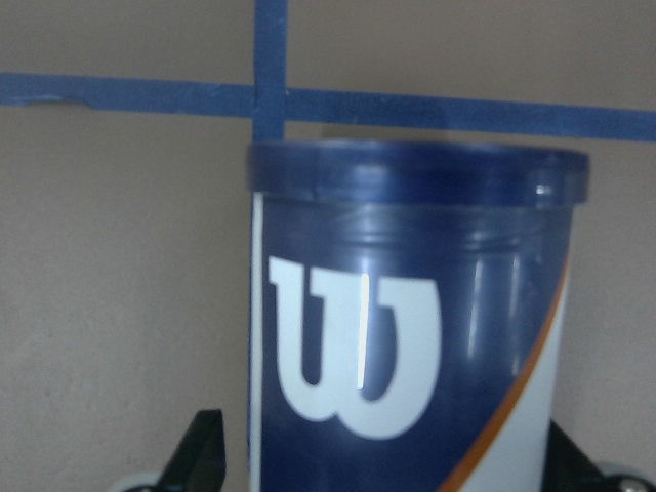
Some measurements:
Prompt: How far are you from the can seen at (410, 338)? Measure from the fingertips. Measure in meters. Leave out the unit.
Response: 0.050

